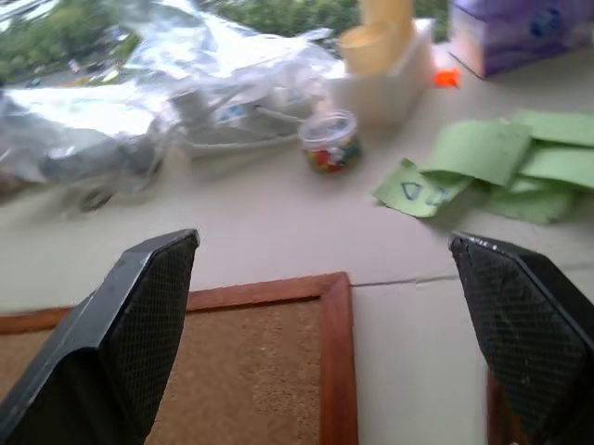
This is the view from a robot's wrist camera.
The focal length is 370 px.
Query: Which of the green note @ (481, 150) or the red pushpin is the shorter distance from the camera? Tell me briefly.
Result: The green note is the nearer one.
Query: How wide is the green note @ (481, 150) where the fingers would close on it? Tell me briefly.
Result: 2.5 in wide.
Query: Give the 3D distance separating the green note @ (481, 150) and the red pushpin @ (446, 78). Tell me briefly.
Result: Roughly 7.0 in.
